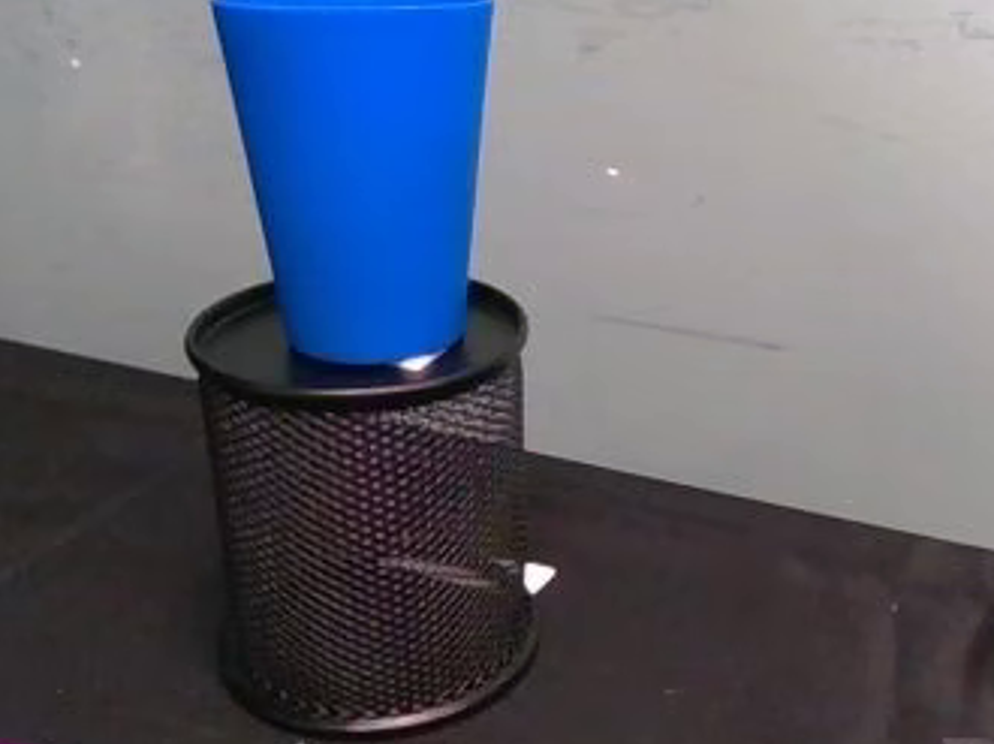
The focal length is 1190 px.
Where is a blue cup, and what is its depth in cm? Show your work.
Pixel: (353, 82)
Edge pixels: (251, 176), (474, 176)
Apparent span = 474 - 251 = 223 px
Actual span ≈ 5.0 cm
Distance from the camera = focal length · actual span / apparent span = 1190 · 5.0 / 223 = 26.7 cm
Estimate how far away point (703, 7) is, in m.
0.64
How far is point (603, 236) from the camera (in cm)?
71.5
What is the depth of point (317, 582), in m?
0.29
